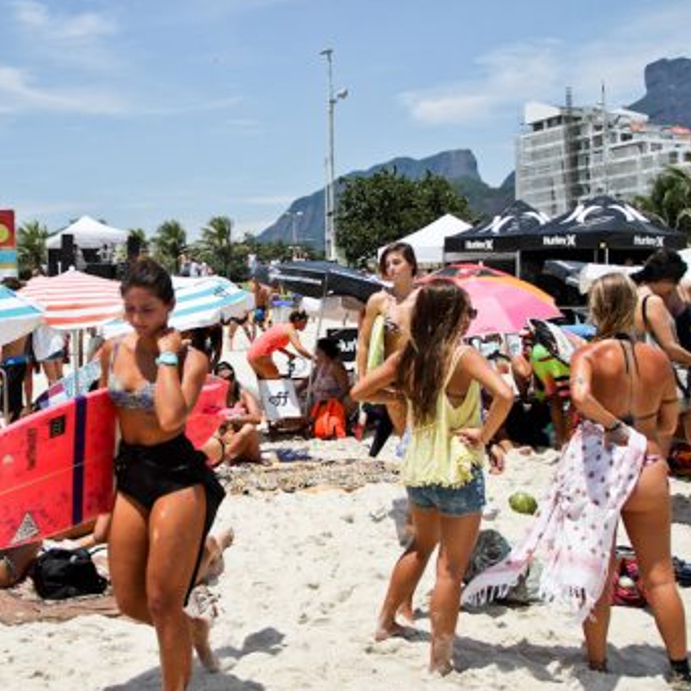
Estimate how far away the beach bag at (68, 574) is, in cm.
477.7
